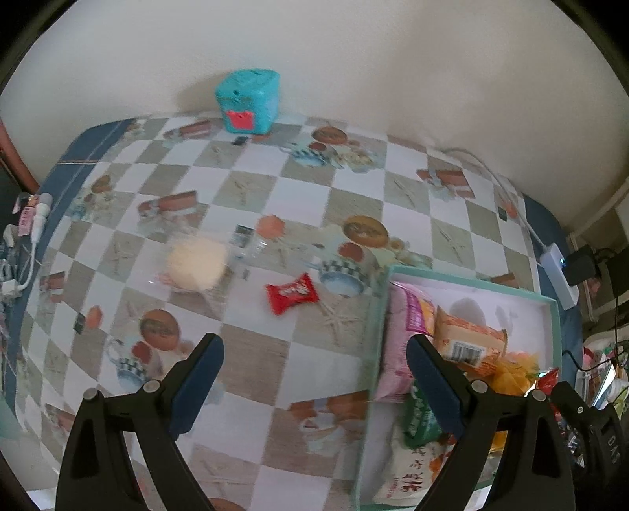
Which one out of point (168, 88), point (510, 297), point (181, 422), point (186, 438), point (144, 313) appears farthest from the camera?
point (168, 88)

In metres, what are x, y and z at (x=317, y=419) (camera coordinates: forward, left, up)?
(0.183, -0.004, -0.131)

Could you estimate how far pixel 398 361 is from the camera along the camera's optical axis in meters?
0.168

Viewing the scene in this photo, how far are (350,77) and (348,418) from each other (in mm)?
425

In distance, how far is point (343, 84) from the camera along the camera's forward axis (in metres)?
0.283

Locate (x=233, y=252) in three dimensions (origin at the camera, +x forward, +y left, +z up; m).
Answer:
(0.240, 0.083, 0.018)

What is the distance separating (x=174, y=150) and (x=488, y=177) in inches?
20.87

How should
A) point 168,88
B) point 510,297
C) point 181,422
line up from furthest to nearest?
point 168,88
point 510,297
point 181,422

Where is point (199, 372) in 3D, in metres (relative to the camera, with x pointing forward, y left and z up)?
(0.081, 0.045, -0.040)

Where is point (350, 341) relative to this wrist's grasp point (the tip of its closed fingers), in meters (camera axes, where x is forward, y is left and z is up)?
(0.083, -0.034, -0.031)

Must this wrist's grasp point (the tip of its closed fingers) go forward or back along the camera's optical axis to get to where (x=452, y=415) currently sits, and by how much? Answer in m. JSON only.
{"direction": "back", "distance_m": 0.068}

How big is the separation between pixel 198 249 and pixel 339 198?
0.554 ft

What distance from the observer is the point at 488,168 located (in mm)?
290

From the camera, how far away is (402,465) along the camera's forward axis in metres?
0.145

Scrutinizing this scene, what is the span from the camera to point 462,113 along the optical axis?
10.39 inches

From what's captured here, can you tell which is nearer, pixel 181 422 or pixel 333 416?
pixel 181 422

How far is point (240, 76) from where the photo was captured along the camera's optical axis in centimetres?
25.0

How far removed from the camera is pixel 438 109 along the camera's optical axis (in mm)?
275

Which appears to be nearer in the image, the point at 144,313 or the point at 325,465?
the point at 325,465

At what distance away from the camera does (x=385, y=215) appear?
0.273 meters

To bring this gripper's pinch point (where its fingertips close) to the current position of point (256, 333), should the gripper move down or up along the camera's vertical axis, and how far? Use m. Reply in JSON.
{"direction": "down", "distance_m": 0.023}

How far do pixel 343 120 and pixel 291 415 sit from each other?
0.411 m

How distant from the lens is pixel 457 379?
7.0cm

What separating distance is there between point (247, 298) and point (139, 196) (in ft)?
0.748

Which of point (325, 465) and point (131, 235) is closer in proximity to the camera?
point (325, 465)

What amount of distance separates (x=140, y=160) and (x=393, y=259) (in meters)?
0.414

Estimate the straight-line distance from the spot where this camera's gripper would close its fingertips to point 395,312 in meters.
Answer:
0.089
